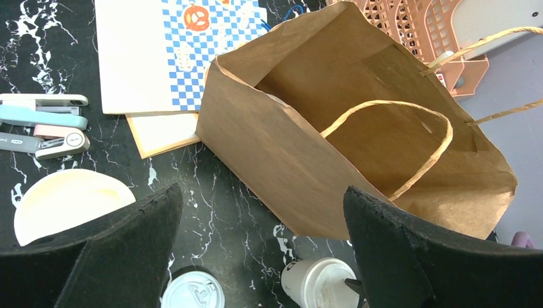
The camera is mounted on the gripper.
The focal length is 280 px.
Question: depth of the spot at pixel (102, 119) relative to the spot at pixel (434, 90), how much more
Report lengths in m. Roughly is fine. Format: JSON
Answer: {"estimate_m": 0.18}

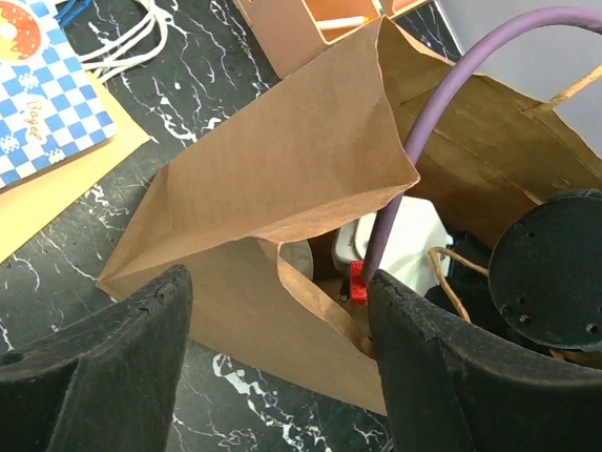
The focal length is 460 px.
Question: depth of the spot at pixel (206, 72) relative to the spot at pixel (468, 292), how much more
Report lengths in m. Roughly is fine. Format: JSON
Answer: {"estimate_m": 0.20}

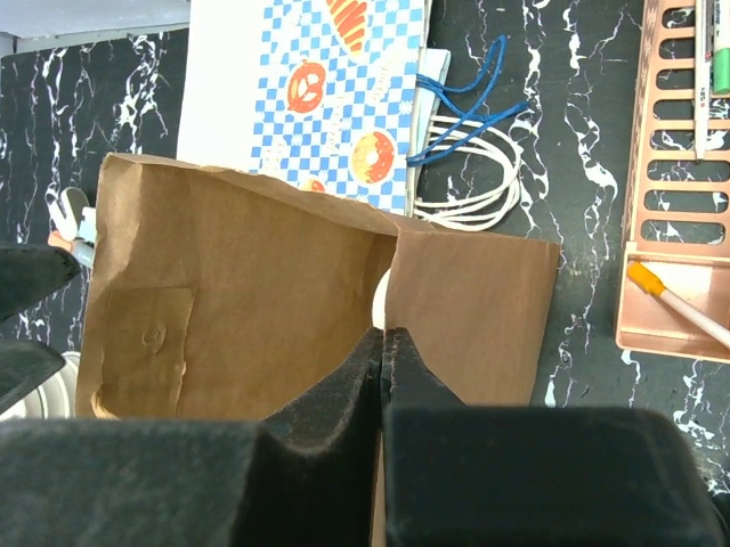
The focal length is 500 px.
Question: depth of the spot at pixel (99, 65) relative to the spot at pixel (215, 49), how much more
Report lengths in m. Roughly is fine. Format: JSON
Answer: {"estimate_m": 0.11}

